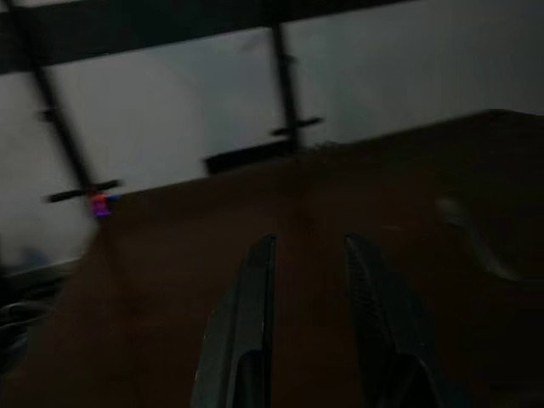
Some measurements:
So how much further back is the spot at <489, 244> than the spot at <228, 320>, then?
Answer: 12.4 inches
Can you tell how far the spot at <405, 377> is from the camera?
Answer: 2.6 inches
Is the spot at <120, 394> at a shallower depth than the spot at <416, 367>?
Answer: no
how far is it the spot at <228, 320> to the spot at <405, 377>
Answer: 1.5 inches
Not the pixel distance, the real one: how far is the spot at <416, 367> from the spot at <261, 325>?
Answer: 1.2 inches
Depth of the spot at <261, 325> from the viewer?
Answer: 2.8 inches
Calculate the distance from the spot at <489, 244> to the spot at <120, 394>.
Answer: 16.0 inches
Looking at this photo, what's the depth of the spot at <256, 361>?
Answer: 2.6 inches
